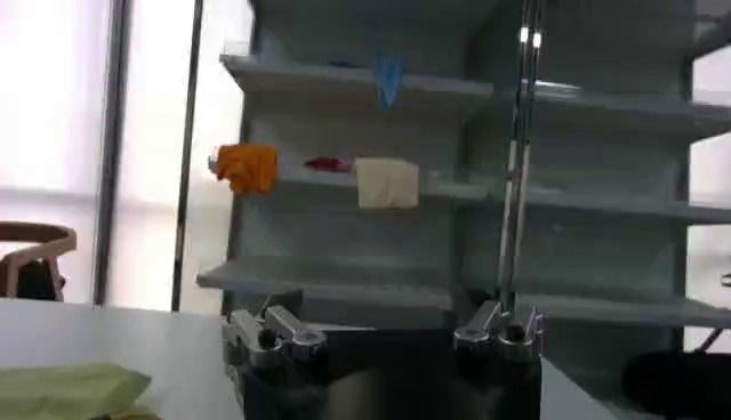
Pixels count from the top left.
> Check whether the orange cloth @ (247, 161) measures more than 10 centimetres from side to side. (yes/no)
Yes.
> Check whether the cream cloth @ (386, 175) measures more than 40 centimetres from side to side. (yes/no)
No.
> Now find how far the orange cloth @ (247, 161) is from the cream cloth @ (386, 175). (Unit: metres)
The distance is about 0.43 metres.
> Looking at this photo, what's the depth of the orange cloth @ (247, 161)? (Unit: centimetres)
The depth is 115 centimetres.
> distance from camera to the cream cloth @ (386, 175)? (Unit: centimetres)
I'd say 119 centimetres.
